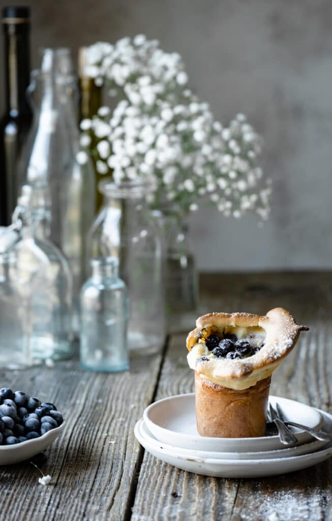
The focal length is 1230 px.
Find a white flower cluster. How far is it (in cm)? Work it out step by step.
Pixel: (173, 134)
Endpoints: (90, 57), (263, 218)
Size in the image = √((263 − 90)² + (218 − 57)²) = 236 px
Physical size ≈ 28.0 cm
Depth = focal length × physical size / size in the image = 1230 × 28.0 / 236 = 145.9 cm
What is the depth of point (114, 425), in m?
1.165
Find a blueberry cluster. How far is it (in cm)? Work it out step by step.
Pixel: (230, 347)
Endpoints: (205, 343), (257, 351)
Size in the image = √((257 − 205)² + (351 − 343)²) = 53 px
Physical size ≈ 4.4 cm
Depth = focal length × physical size / size in the image = 1230 × 4.4 / 53 = 102.1 cm
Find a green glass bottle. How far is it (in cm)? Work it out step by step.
Pixel: (89, 109)
Endpoints: (83, 47), (98, 209)
Size in the image = √((98 − 83)² + (209 − 47)²) = 163 px
Physical size ≈ 20.2 cm
Depth = focal length × physical size / size in the image = 1230 × 20.2 / 163 = 152.4 cm
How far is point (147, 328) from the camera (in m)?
1.426
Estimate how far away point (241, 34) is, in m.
1.825
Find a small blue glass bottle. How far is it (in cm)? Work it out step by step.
Pixel: (104, 318)
Endpoints: (104, 258), (104, 371)
Size in the image = 371 − 258 = 113 px
Physical size ≈ 12.4 cm
Depth = focal length × physical size / size in the image = 1230 × 12.4 / 113 = 135.0 cm
